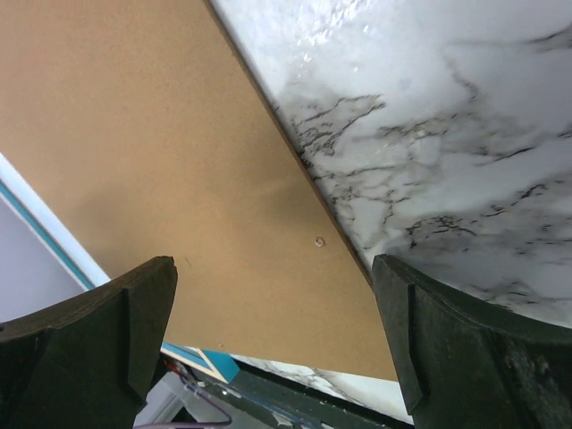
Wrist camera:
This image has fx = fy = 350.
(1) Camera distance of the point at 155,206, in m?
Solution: 0.228 m
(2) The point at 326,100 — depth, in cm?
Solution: 11.8 cm
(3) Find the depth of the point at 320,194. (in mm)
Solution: 147 mm
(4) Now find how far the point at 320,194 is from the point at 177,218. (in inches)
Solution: 4.4 in
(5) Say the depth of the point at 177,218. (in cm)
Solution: 22.0 cm
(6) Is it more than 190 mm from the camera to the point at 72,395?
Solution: no
